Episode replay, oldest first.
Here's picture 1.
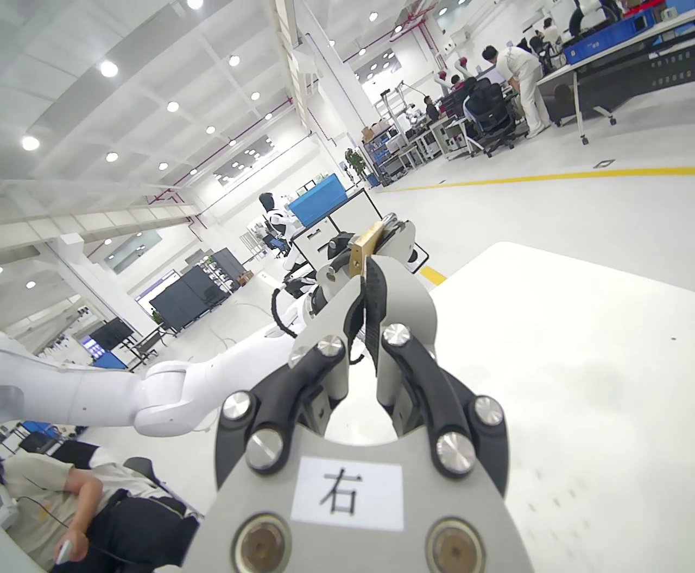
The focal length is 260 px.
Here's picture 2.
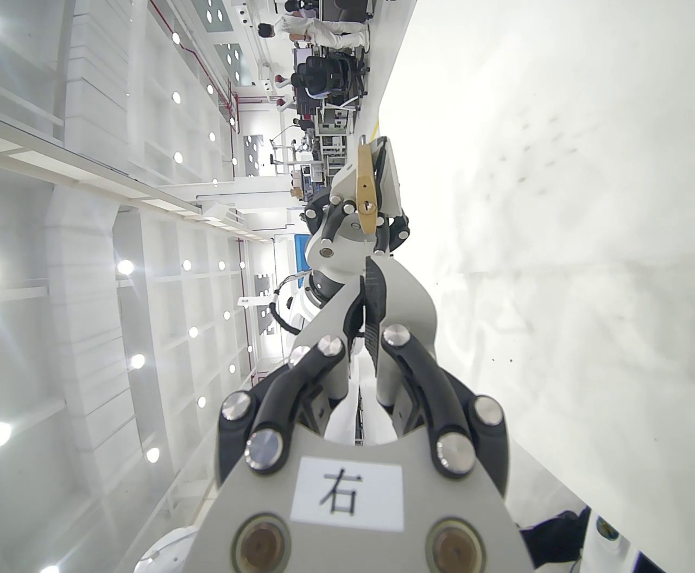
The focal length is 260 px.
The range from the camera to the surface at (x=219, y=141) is six hundred fifteen centimetres.
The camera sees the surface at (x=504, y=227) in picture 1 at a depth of two hundred twenty-four centimetres.
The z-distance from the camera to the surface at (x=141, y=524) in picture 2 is three hundred fifty-one centimetres.
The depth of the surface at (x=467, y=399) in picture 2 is seven centimetres.
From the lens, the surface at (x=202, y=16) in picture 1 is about three hundred nineteen centimetres away.
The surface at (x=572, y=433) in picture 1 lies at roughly twenty-seven centimetres from the camera.
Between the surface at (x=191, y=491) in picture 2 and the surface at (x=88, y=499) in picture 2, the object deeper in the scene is the surface at (x=191, y=491) in picture 2.
